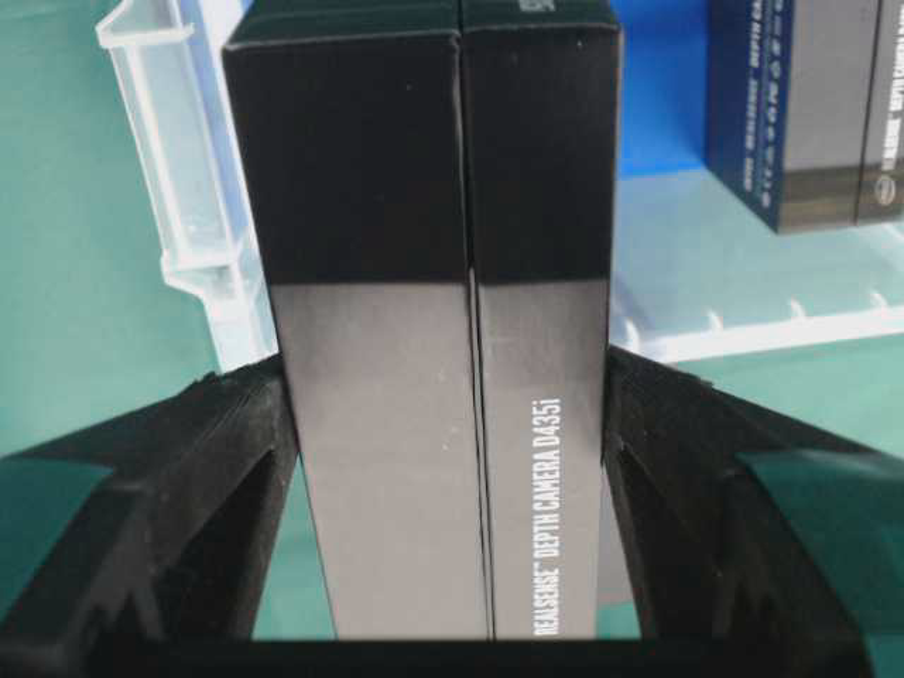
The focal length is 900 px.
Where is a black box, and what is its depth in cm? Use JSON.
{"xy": [541, 57], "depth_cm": 11.9}
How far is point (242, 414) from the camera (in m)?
0.131
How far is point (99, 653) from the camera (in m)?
0.090
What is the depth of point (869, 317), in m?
0.334
